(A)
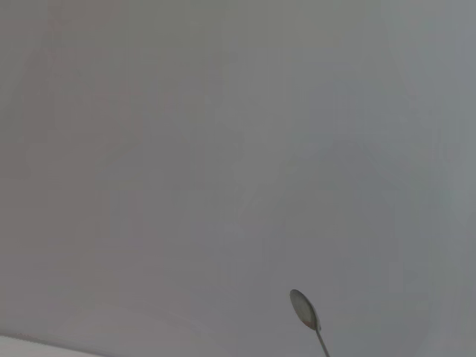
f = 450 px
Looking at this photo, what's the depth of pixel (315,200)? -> approx. 47.0 cm
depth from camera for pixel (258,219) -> approx. 45.8 cm
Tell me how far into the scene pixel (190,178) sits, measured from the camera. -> approx. 42.8 cm
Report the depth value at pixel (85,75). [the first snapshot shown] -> approx. 38.6 cm
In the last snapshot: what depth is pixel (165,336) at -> approx. 45.9 cm
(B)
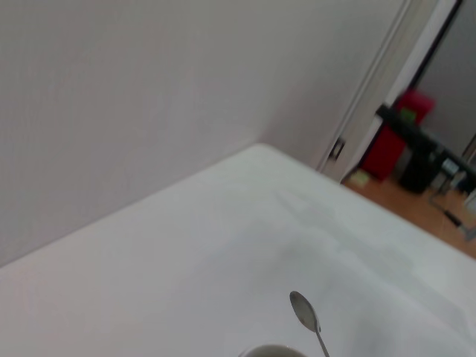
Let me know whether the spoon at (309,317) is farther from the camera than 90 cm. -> no
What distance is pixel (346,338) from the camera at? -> approx. 50.7 cm
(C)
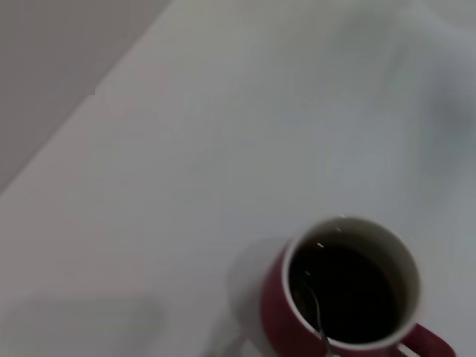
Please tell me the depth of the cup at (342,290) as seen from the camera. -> approx. 30.9 cm
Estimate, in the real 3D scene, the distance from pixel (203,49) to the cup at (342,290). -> approx. 28.0 cm
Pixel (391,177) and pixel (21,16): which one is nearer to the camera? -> pixel (21,16)
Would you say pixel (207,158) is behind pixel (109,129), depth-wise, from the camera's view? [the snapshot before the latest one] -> yes
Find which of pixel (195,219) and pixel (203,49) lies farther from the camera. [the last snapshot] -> pixel (203,49)
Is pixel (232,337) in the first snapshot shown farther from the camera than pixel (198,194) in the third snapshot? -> yes
